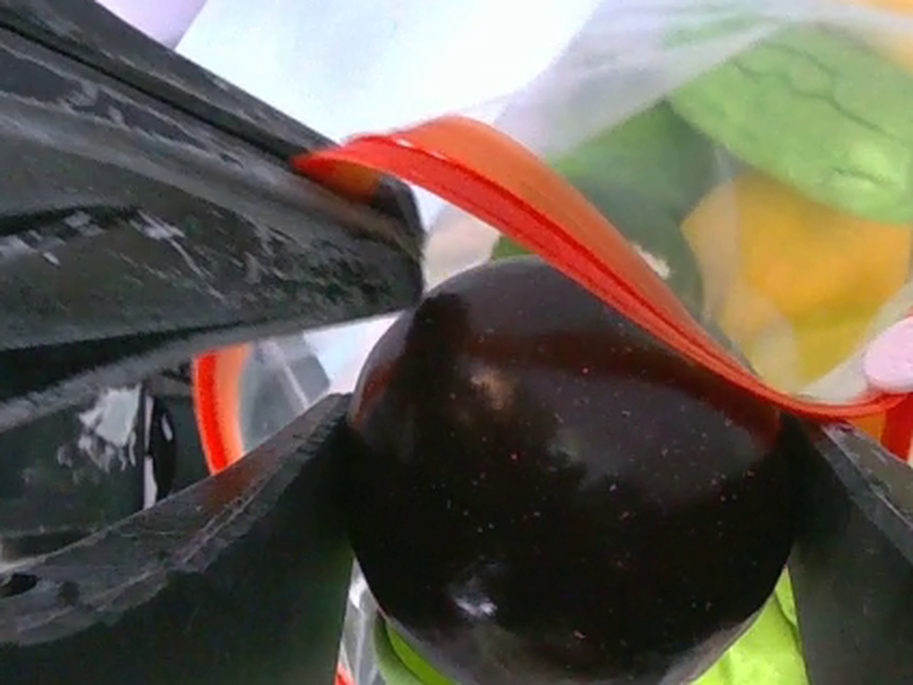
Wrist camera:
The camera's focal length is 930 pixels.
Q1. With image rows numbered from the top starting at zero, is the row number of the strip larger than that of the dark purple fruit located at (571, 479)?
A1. No

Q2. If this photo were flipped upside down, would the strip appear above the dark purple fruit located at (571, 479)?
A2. No

